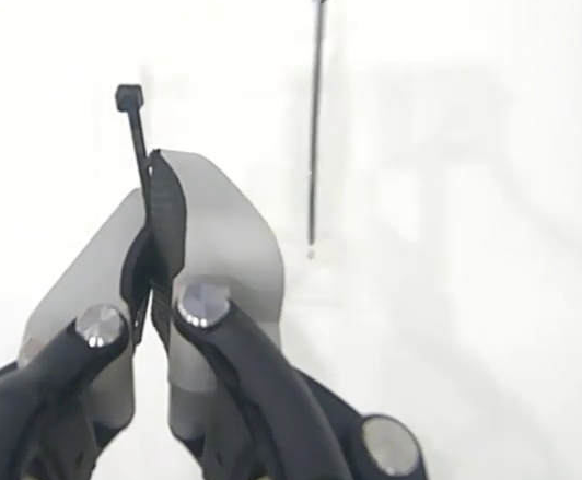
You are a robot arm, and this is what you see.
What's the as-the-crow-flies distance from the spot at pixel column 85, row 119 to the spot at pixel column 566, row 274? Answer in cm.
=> Around 20.1 centimetres, point to point.
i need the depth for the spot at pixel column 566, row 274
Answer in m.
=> It's about 0.205 metres away.
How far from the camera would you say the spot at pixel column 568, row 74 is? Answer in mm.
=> It's about 199 millimetres away.
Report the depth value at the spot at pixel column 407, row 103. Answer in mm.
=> Approximately 205 millimetres.
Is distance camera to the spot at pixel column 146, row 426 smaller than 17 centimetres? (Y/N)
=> N.
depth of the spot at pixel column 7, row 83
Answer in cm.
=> It's 22.0 centimetres away.
